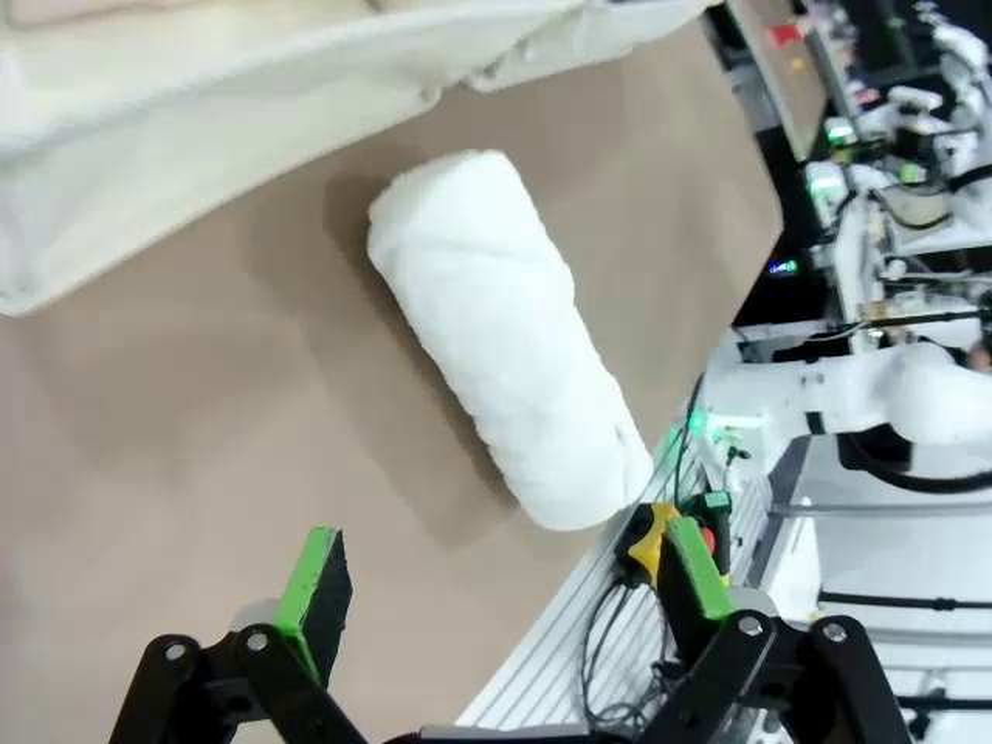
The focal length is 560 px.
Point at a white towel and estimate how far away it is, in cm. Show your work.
Position in the image: (504, 382)
Edge pixels: (444, 378), (577, 308)
Span in pixels = sqrt((577 - 444)**2 + (378 - 308)**2) = 150 px
Physical span ~ 7.6 cm
Distance from the camera = focal length * physical span / span in pixels = 560 * 7.6 / 150 = 28.4 cm
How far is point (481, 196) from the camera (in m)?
0.245
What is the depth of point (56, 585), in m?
0.169
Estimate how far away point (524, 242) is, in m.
0.256
